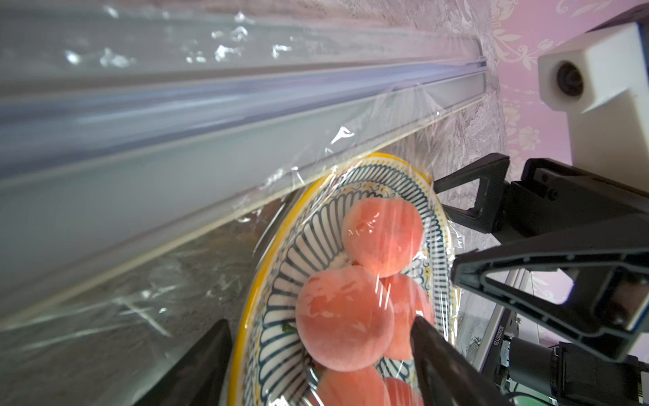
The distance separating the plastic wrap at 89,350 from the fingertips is 8.8cm.
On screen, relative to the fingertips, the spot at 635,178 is higher.
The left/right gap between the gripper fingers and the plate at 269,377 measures 2.5cm to the left.
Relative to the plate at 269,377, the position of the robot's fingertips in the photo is higher.
